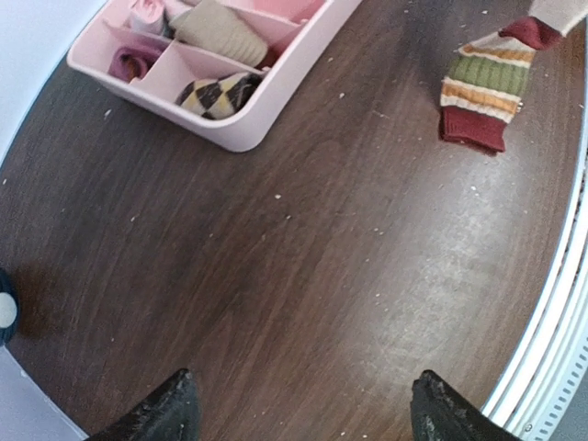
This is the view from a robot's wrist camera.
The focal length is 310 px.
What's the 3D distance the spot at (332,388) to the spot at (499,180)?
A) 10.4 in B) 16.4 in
A)
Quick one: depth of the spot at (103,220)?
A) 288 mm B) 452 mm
A)
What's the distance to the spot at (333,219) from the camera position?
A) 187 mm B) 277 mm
B)
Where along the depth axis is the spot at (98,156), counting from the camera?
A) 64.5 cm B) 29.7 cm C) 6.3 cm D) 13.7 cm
B)
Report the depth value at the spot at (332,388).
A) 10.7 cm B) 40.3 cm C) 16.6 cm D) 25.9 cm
D)
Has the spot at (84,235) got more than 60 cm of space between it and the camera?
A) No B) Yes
A)
